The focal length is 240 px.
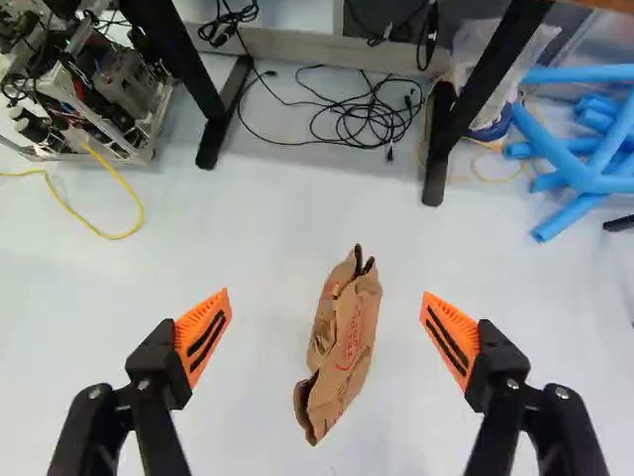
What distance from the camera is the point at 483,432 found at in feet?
0.28

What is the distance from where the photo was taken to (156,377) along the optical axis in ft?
0.35

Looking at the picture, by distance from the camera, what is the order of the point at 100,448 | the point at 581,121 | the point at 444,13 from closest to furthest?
the point at 100,448, the point at 444,13, the point at 581,121

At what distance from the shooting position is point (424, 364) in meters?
0.73

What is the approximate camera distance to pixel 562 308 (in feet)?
2.49

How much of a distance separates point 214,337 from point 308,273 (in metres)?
0.65

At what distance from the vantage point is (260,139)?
94.5 centimetres

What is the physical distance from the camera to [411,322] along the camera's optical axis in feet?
2.48

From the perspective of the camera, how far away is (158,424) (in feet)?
0.29

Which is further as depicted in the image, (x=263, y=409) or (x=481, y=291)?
(x=481, y=291)

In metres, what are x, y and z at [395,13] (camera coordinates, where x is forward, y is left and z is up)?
(0.820, -0.246, 0.834)

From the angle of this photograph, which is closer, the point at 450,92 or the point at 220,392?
the point at 220,392

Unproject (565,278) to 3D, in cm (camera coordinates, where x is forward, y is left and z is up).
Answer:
(78.2, -80.7, -10.1)

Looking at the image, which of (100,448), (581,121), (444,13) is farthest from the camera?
(581,121)

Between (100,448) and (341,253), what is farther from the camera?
(341,253)

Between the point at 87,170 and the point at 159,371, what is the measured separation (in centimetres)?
124.7

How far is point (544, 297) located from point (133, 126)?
1488 millimetres

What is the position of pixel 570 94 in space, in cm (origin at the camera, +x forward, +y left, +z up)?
(93.0, -100.1, 63.1)

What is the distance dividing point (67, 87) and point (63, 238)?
576mm

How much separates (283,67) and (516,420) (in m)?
1.32

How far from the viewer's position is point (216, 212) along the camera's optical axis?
86.3cm

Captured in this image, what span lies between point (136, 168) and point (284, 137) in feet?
1.96

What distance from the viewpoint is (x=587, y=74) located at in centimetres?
80.1
